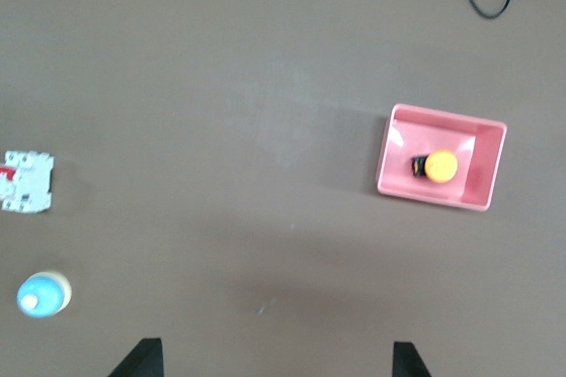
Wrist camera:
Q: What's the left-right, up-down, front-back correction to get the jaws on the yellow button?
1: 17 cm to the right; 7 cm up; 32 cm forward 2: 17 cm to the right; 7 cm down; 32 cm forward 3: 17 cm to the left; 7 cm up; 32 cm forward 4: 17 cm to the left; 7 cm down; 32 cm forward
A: 1
